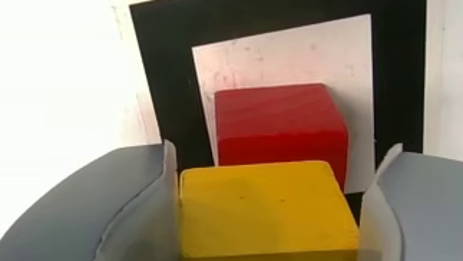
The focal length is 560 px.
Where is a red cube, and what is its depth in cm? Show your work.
Pixel: (280, 128)
Edges: (217, 136), (347, 136)
Span in the image = 347 − 217 = 130 px
Physical span ≈ 3.9 cm
Depth = focal length × physical span / span in the image = 560 × 3.9 / 130 = 16.8 cm
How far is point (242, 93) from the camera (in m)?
0.20
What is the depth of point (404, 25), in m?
0.19
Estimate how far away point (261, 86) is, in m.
0.20
